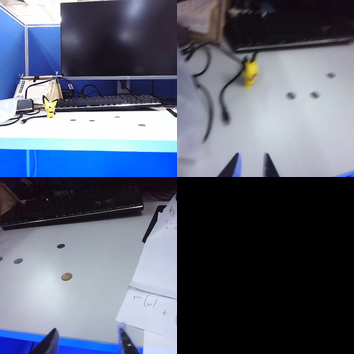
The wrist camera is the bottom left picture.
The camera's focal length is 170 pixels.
Should the hand be moved left or right to match up with the golden coin at <66, 276>?
Left
How far is the golden coin at <66, 276> in front of your fingers, counting only the direction they point in centimeters?
19.5 centimetres
